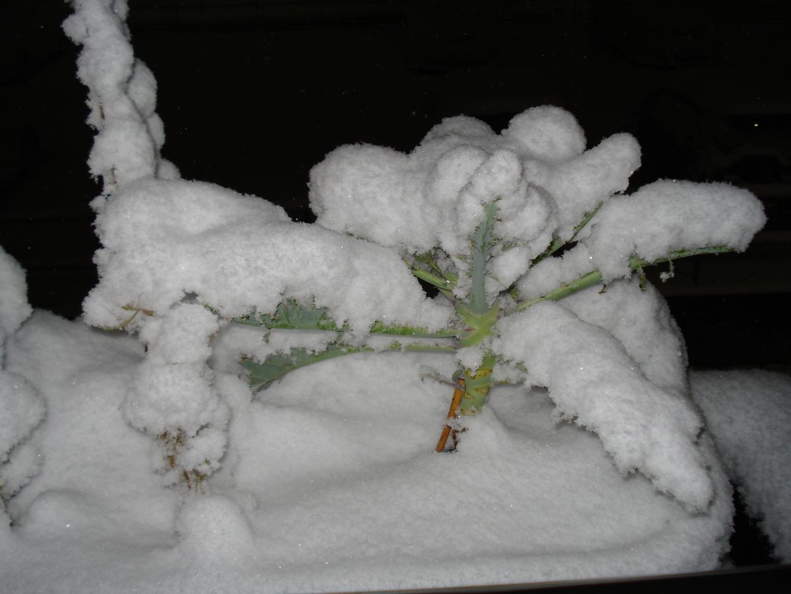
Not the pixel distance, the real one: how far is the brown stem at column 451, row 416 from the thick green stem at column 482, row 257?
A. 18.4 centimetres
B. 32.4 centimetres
A.
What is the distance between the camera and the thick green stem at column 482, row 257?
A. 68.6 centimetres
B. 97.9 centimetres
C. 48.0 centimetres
A.
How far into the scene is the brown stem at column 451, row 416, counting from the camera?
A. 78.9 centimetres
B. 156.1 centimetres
A.
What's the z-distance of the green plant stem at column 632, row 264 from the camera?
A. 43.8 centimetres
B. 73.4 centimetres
B.
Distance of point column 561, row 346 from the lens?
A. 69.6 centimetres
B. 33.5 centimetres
A.
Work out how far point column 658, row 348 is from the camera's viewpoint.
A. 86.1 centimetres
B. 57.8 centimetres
A.
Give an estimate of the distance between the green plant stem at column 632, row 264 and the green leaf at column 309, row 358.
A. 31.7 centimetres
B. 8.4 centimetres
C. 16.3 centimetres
A.
